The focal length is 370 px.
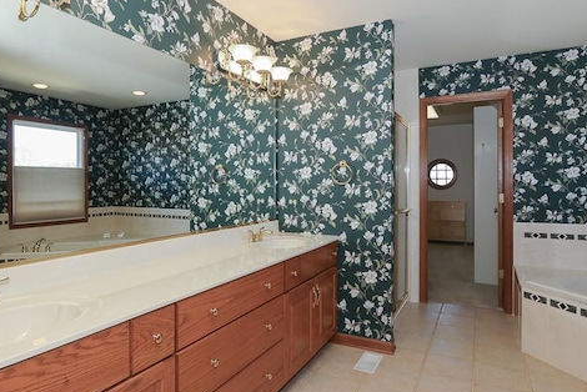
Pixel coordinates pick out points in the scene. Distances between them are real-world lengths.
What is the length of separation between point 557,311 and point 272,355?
1.97 m

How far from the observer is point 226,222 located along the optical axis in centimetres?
252

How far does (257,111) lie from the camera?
2.83 m

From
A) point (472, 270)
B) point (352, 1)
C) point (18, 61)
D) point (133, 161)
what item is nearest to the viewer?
point (18, 61)

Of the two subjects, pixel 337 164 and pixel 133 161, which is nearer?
pixel 133 161

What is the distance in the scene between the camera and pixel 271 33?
111 inches

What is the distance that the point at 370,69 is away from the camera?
8.78 feet

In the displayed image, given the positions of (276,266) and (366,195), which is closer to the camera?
(276,266)

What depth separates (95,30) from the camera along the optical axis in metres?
1.69

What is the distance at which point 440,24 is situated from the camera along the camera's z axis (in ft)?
8.79

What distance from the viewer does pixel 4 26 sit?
4.50 ft

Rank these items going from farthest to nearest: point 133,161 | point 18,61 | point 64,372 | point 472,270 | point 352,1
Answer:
point 472,270 → point 352,1 → point 133,161 → point 18,61 → point 64,372

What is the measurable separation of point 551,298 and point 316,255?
65.0 inches

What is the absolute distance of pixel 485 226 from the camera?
419 cm

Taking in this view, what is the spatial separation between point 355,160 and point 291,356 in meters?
1.40

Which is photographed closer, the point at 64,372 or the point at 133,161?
the point at 64,372

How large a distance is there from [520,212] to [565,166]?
1.72ft

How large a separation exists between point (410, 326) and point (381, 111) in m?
1.81

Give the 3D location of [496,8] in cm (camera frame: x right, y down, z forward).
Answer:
(134, -124, 244)

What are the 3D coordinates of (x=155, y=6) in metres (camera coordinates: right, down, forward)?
(-0.74, -1.01, 1.96)

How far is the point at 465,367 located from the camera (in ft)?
8.20

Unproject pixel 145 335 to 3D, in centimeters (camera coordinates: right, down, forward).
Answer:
(-48, 45, 122)

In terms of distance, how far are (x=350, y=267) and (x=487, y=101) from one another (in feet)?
7.19
